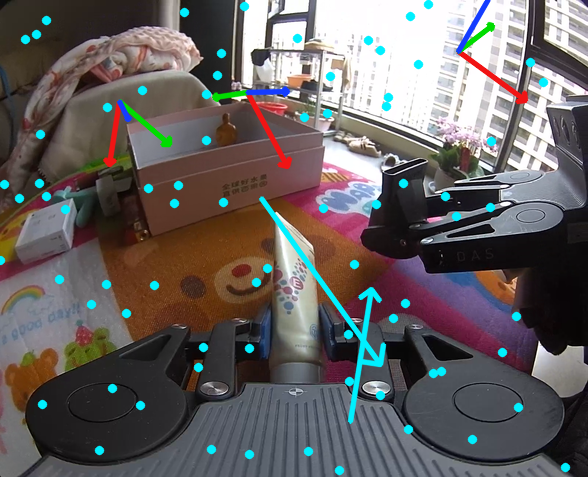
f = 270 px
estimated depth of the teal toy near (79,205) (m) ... 0.245
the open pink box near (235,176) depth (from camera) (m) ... 0.248
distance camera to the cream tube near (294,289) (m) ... 0.130
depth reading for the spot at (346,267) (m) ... 0.218
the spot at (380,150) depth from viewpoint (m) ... 2.025
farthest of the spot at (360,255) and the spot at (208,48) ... spot at (208,48)
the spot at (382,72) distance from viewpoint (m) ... 2.035
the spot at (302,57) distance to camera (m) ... 2.167
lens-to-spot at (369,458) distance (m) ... 0.039
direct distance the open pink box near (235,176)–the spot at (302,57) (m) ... 2.552
